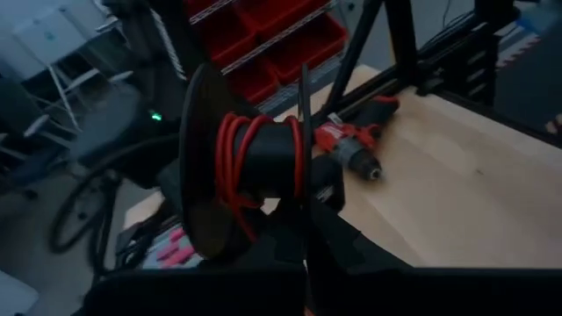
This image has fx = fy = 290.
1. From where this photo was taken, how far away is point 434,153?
46.8 cm
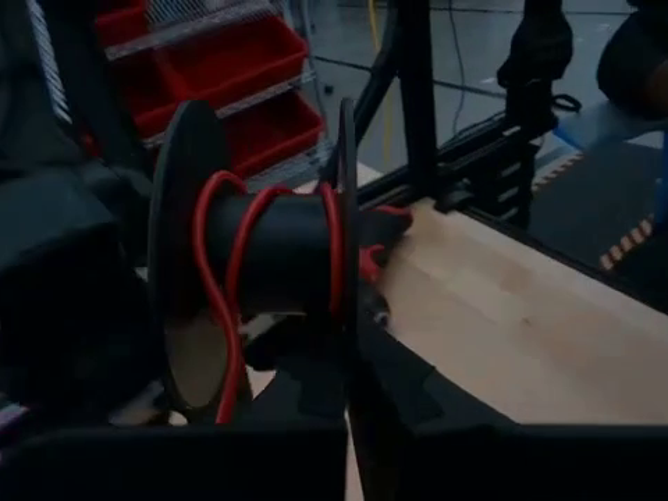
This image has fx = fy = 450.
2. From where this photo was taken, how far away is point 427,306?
50.0 cm
